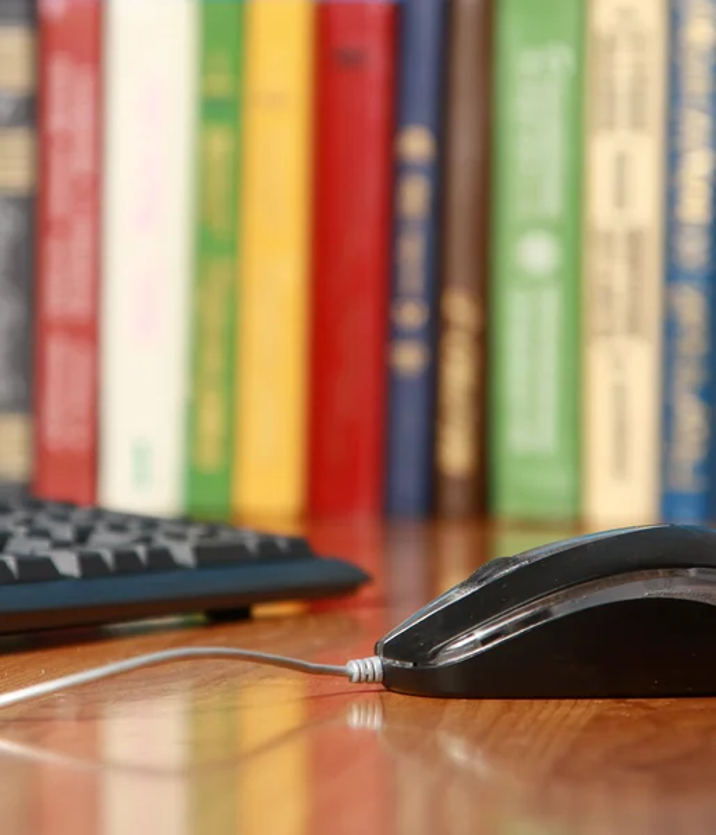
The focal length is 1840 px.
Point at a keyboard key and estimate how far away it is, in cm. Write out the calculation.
Pixel: (220, 554)
Endpoints: (195, 554), (251, 553)
Span in pixels = √((251 − 195)² + (554 − 553)²) = 56 px
Physical span ≈ 1.6 cm
Distance from the camera = focal length × physical span / span in pixels = 1840 × 1.6 / 56 = 52.6 cm
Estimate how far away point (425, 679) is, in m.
0.420
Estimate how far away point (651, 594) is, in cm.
41.8
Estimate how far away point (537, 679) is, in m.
0.419
